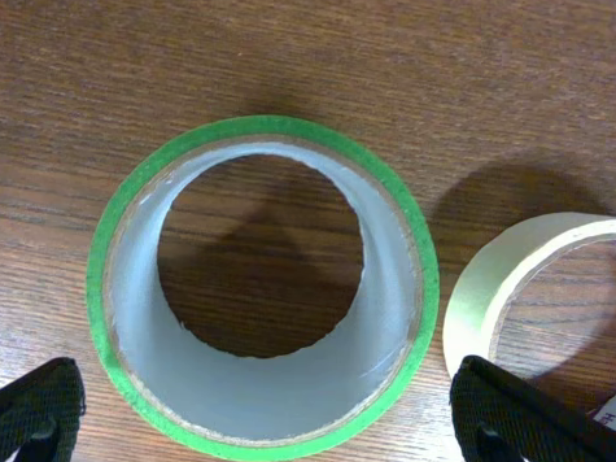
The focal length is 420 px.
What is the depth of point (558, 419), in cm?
6.4
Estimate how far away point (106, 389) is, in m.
0.159
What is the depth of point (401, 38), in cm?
14.8
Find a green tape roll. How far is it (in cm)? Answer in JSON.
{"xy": [249, 409], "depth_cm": 12.4}
